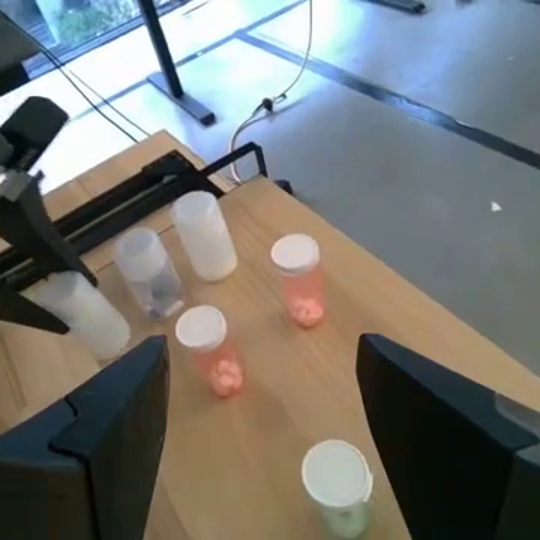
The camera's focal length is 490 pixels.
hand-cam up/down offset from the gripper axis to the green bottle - Down 3.4 inches.
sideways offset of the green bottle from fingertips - Right 1.3 inches.
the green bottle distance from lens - 7.3 inches.
